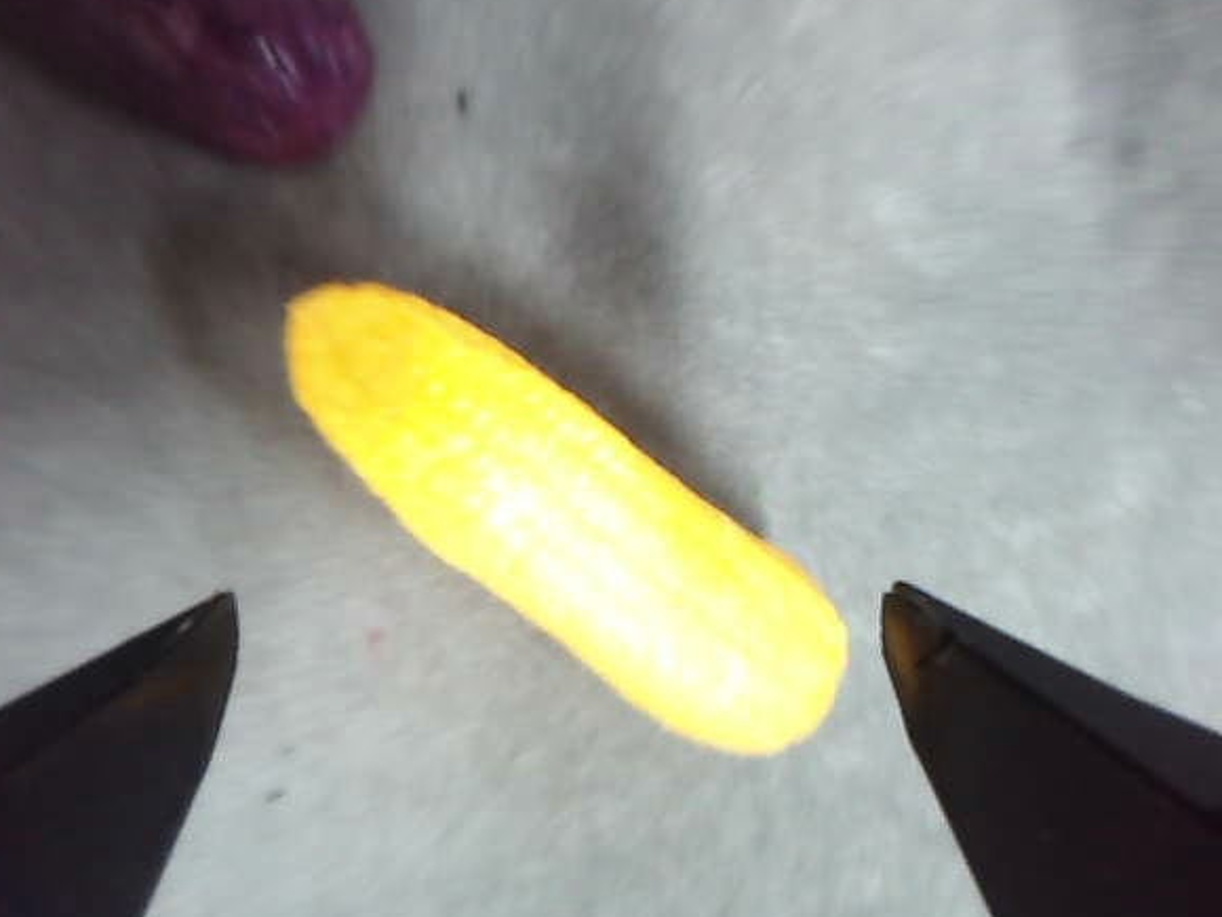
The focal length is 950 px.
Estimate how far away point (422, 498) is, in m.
0.166
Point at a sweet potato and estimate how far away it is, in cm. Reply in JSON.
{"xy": [192, 26], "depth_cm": 14.5}
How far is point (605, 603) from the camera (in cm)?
17.3
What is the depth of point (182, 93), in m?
0.151
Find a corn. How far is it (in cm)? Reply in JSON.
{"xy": [559, 519], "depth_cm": 16.7}
